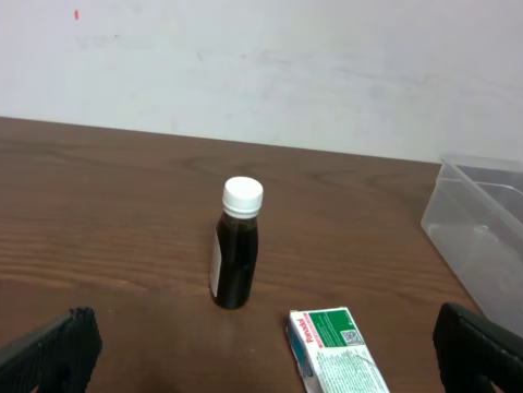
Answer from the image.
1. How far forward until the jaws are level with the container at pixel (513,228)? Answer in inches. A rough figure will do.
8in ahead.
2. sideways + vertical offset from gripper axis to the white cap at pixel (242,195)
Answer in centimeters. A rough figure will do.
It's 1cm to the left and 4cm down in the gripper's frame.
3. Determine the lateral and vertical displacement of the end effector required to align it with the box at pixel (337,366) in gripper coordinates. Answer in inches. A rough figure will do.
In the gripper's own frame, pointing the fingers straight at the box at pixel (337,366) calls for a shift of 2in to the right and 5in down.
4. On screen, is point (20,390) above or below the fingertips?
Point (20,390) appears below the fingertips in the shot.
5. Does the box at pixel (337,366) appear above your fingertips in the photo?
No.
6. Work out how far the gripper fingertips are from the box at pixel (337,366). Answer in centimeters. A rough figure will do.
I estimate 18cm.
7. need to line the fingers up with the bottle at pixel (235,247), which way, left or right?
Pretty sure it's left.
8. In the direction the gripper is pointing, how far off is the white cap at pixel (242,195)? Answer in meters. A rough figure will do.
0.16m in the pointing direction.
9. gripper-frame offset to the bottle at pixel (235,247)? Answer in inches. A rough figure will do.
The hand-frame displacement from the fingertips to the bottle at pixel (235,247) is 1in to the left, 3in down and 6in forward.
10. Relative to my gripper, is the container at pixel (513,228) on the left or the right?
My answer: right.
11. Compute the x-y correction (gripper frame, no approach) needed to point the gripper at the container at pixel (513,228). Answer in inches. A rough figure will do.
To line the gripper up with the container at pixel (513,228) in its own frame, it should move 9in to the right and 4in down.
